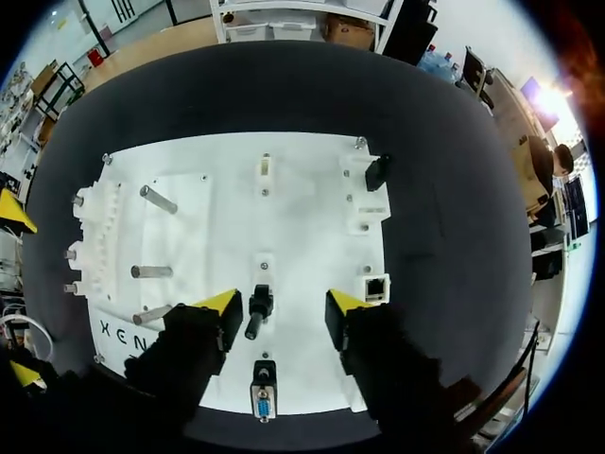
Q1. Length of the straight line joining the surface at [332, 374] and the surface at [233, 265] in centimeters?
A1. 11.8

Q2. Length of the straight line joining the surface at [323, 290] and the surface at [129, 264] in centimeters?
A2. 17.0

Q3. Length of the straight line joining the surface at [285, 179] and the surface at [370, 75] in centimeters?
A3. 21.1

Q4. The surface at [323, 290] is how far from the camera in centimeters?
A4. 13.8

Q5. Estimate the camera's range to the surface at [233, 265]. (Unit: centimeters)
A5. 14.0

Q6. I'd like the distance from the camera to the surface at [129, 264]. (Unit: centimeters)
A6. 13.3

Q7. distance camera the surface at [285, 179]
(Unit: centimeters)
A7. 15.7

